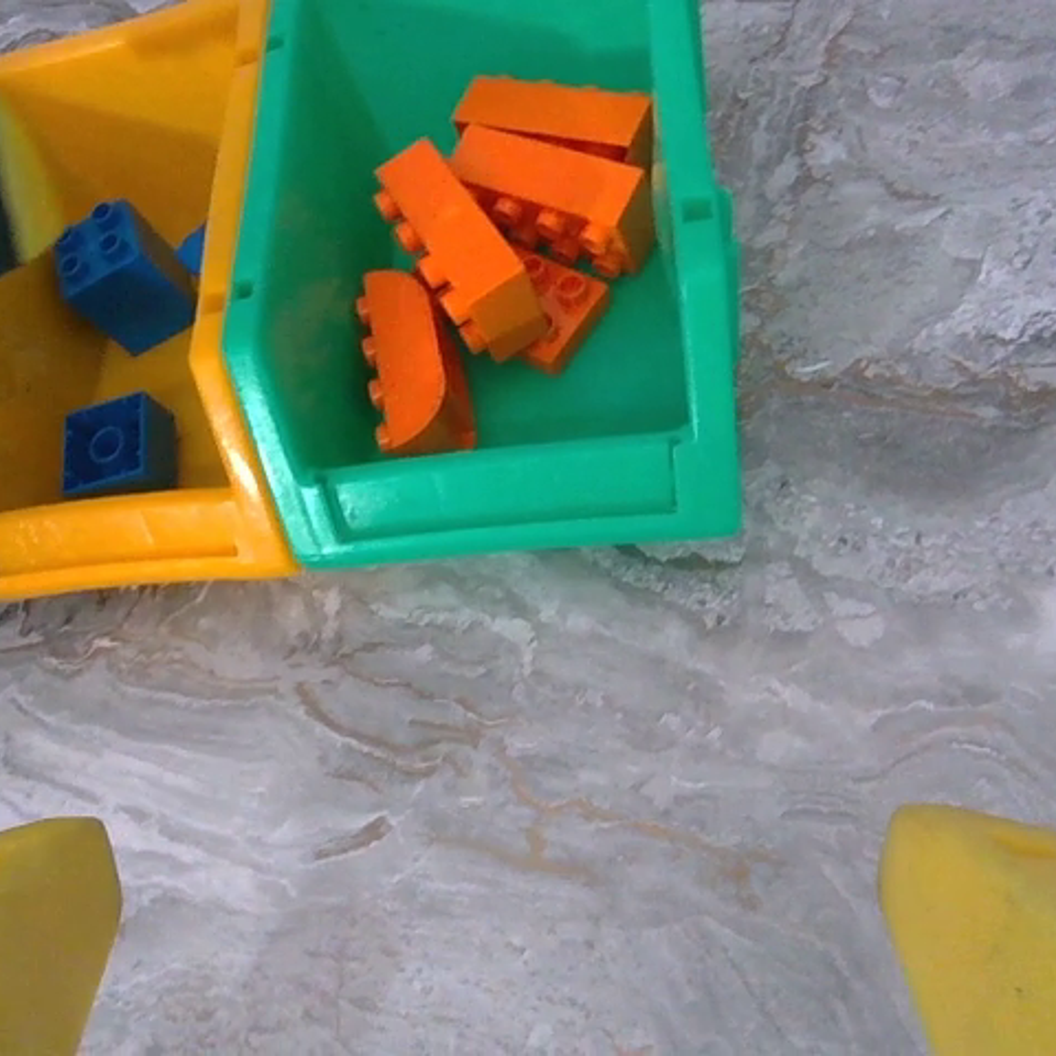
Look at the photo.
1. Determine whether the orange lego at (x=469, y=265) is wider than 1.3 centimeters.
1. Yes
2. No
1. Yes
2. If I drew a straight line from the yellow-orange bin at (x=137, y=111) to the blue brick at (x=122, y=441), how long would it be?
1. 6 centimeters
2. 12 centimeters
2. 12 centimeters
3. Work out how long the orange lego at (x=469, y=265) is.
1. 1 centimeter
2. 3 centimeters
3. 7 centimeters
3. 7 centimeters
